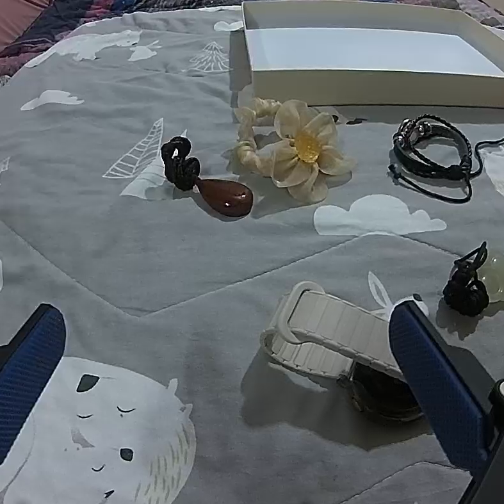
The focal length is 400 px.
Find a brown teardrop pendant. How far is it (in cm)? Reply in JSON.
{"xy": [230, 197], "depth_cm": 23.7}
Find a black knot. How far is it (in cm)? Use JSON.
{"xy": [180, 171], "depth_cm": 24.9}
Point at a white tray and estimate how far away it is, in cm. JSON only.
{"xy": [319, 53], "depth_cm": 41.2}
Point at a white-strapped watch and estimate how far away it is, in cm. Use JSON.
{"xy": [319, 333], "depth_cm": 13.8}
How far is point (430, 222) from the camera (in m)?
0.215
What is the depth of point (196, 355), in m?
0.169
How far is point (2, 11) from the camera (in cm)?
137.1
